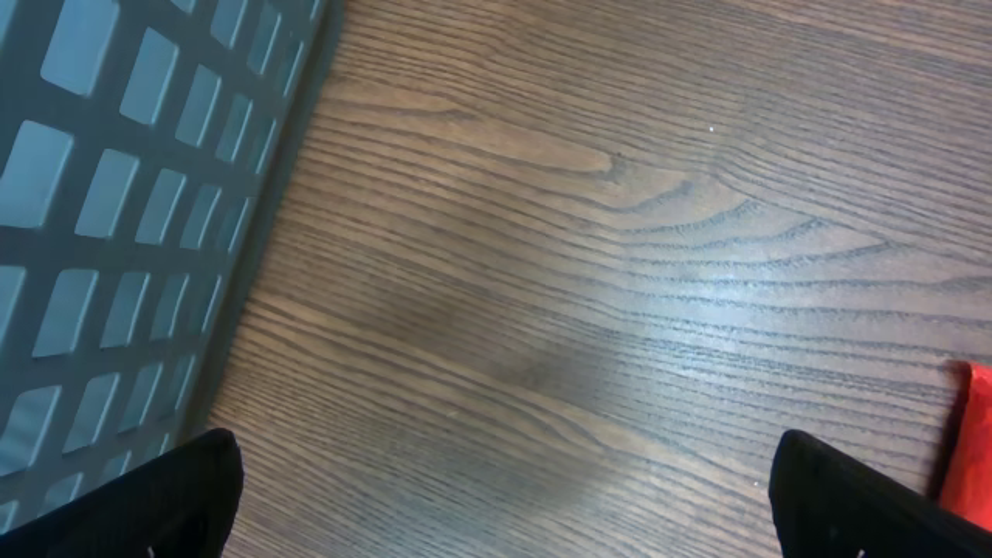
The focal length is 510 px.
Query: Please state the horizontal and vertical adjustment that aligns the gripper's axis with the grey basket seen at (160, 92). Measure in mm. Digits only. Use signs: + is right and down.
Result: (-101, -57)
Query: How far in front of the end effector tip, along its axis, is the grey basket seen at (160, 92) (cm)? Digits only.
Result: 8.9
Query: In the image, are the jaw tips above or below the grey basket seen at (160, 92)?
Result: below
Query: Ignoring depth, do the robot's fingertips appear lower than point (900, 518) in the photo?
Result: no
